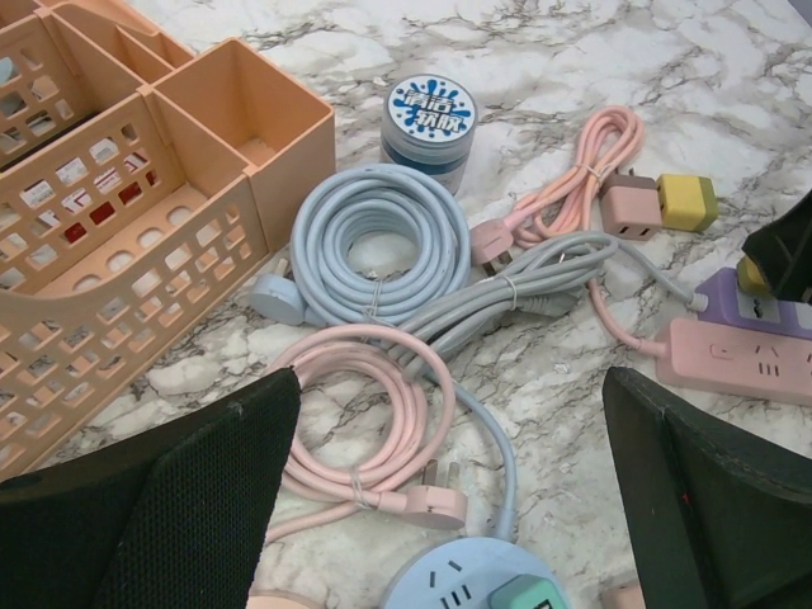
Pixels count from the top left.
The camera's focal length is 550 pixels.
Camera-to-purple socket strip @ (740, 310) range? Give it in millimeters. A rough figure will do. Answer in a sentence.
Seen from the camera, the purple socket strip @ (740, 310) lies at a depth of 401mm.
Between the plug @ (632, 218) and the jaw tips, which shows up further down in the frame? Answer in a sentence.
The jaw tips are further down in the frame.
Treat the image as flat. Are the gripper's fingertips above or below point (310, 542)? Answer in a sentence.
In the image, the gripper's fingertips are above point (310, 542).
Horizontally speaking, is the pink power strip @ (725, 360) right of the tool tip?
yes
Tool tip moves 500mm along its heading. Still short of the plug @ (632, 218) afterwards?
no
